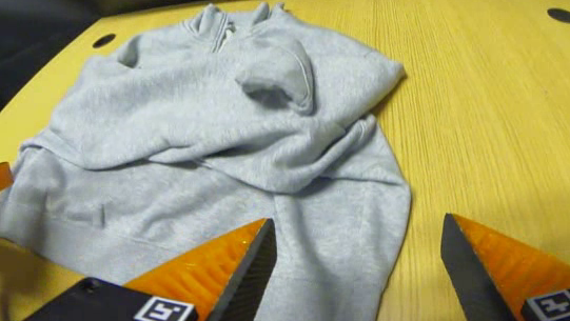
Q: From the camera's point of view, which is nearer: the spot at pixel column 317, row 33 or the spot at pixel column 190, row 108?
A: the spot at pixel column 190, row 108
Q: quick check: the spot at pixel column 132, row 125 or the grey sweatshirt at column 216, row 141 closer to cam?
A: the grey sweatshirt at column 216, row 141
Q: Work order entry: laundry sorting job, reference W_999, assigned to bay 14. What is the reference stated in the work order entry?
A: W_999
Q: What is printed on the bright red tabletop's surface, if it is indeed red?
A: It is yellow wood grain, not red.
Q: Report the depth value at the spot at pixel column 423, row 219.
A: about 222 mm
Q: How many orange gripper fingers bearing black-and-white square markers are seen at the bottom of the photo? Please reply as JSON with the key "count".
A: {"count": 2}
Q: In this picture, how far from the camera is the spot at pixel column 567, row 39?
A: about 303 mm
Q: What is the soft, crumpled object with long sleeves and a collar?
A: A sweatshirt.
